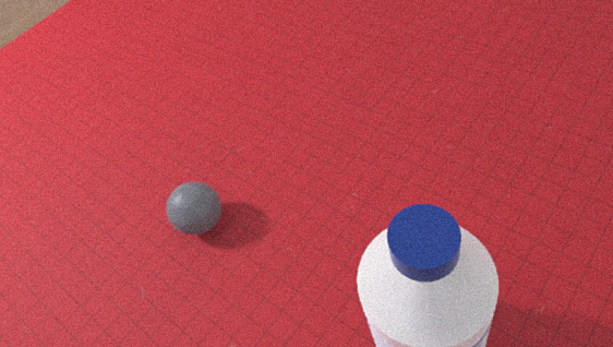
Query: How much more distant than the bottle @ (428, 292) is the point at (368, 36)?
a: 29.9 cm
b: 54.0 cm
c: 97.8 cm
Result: a
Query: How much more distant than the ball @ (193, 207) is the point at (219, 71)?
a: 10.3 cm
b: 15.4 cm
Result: b
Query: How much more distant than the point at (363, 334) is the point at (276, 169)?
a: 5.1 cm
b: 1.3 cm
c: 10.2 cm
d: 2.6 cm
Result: c
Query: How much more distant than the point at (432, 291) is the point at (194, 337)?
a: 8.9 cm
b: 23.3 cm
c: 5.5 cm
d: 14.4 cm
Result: d
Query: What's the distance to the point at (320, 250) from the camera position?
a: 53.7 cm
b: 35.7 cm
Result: b
